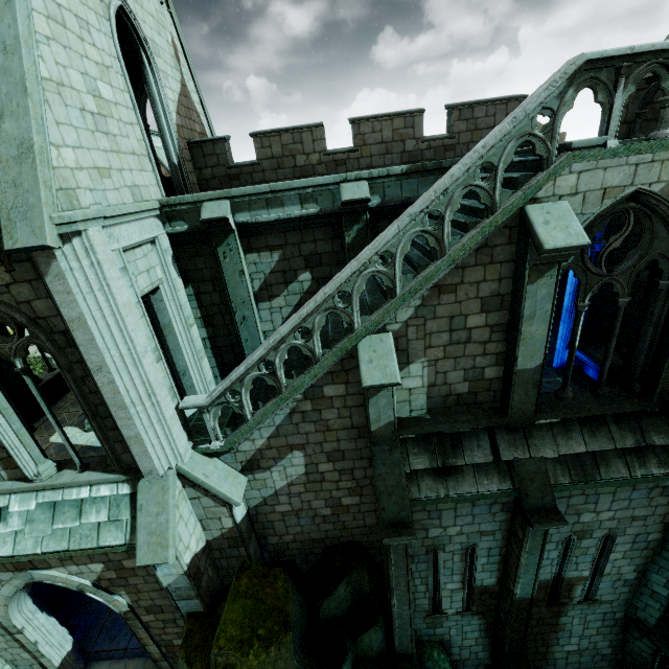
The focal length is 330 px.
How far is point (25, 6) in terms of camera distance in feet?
16.3

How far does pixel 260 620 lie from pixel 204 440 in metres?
4.09

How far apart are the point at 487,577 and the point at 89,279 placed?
38.4 ft

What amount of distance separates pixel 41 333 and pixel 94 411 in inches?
72.6

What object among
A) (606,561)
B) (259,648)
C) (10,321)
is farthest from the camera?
(606,561)

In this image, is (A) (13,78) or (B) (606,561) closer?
(A) (13,78)

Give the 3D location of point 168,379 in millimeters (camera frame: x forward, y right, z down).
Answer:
(7656, -3792, 1041)

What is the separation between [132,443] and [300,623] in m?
6.00

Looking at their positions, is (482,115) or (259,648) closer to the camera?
(259,648)

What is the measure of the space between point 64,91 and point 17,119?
1.46 meters

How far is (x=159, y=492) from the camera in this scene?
7.25m

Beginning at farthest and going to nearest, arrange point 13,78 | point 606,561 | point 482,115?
point 482,115, point 606,561, point 13,78

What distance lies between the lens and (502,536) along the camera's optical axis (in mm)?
8375

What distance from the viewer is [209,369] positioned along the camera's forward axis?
9.90m

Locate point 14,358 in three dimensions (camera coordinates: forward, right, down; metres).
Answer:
(6.43, -6.15, 0.45)

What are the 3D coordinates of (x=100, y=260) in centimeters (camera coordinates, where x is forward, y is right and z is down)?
(568, -397, -125)

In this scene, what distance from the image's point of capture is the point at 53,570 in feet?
26.2

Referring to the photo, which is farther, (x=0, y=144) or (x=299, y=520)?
(x=299, y=520)

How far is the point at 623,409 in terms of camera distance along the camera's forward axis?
24.5 feet

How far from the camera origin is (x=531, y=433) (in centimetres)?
759

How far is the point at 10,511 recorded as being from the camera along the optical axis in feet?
24.8

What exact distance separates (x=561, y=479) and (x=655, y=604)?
6133mm

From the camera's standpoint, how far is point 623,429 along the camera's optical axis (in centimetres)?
749
